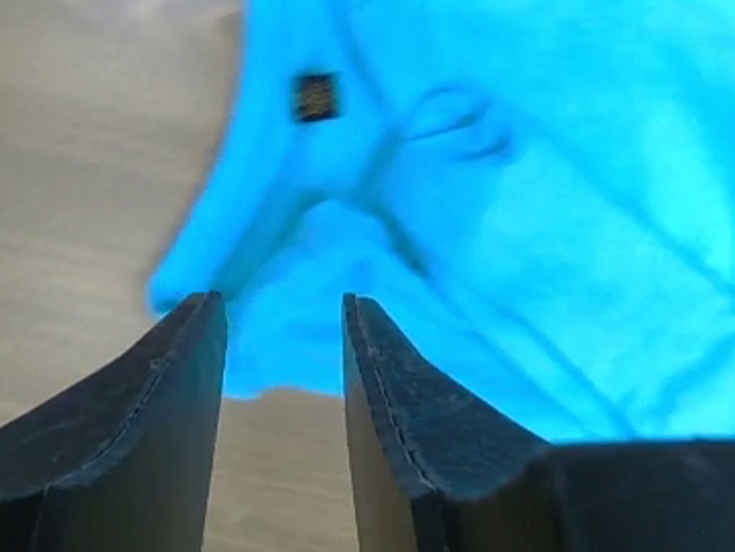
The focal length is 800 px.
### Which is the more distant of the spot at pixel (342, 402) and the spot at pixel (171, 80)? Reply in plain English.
The more distant is the spot at pixel (342, 402).

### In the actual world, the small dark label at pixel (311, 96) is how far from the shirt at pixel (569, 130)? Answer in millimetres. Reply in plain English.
Approximately 93mm.

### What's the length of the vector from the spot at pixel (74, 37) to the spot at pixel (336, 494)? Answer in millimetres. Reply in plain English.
That's roughly 202mm.

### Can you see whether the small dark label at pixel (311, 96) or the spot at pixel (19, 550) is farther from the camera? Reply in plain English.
The small dark label at pixel (311, 96) is deeper.

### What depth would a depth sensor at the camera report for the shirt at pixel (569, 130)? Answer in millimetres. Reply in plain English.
That's 287mm.

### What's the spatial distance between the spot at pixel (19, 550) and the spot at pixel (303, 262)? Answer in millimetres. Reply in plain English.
I'd say 237mm.

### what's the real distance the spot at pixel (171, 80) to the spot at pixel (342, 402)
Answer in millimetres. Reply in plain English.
139mm

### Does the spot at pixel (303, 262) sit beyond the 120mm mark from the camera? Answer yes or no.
yes

